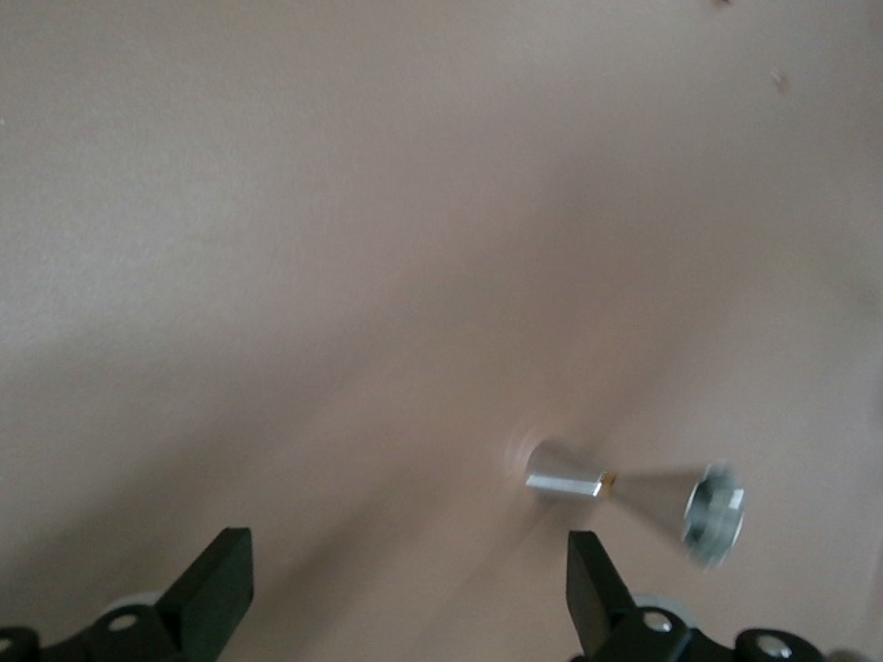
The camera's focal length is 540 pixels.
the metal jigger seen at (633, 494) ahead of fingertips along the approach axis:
12 cm
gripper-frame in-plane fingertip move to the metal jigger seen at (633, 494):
11 cm right, 3 cm down
